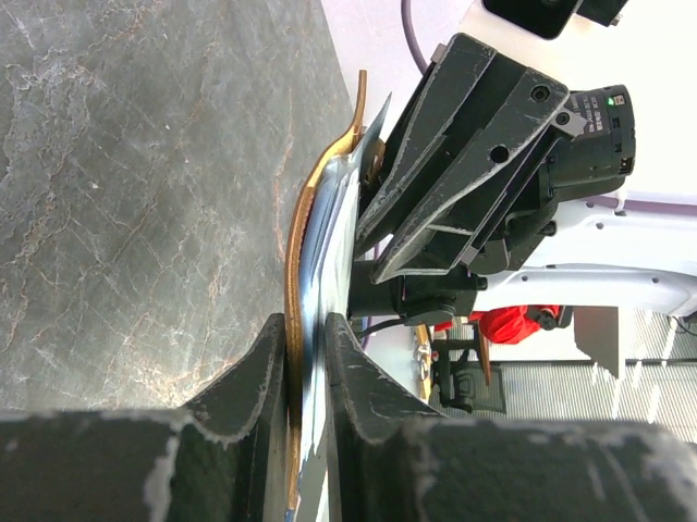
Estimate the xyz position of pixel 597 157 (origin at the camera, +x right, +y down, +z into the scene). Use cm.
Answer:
(14.8, -6.2, 29.2)

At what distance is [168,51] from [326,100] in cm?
29.7

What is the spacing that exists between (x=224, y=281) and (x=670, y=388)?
16.736 feet

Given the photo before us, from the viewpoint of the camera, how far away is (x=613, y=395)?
430.5 cm

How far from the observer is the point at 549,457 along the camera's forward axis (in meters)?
0.033

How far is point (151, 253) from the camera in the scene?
250 mm

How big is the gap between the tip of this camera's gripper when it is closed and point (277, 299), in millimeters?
245

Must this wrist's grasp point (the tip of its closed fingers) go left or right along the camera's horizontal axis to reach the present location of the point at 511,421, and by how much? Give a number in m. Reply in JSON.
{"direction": "right", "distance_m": 0.025}

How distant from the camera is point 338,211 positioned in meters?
0.140

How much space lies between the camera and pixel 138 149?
0.247 m

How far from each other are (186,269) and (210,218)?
45 millimetres

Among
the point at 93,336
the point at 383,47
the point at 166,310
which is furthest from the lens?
the point at 383,47

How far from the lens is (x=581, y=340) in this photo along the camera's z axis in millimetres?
1216

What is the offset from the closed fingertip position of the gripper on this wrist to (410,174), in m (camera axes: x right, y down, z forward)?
(0.039, -0.056, 0.055)

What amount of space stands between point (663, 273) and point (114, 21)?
464 mm

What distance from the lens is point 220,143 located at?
327mm

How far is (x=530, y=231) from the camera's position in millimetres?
355

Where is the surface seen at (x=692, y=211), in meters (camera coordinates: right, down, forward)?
(0.261, -0.038, 0.377)

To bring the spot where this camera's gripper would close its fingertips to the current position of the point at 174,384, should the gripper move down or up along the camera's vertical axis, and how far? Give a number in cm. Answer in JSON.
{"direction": "down", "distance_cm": 5.1}

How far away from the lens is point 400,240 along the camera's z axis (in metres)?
0.187

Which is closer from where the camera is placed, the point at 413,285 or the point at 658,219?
the point at 658,219

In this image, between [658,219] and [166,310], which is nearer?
[166,310]

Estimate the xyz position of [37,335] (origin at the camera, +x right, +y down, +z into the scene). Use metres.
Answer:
(-0.126, 0.030, 0.181)

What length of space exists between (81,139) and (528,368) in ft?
15.271

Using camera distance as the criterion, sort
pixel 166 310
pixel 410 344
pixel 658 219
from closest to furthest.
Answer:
pixel 166 310
pixel 658 219
pixel 410 344

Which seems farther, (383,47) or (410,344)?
(410,344)

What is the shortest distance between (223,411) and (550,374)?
15.767 feet
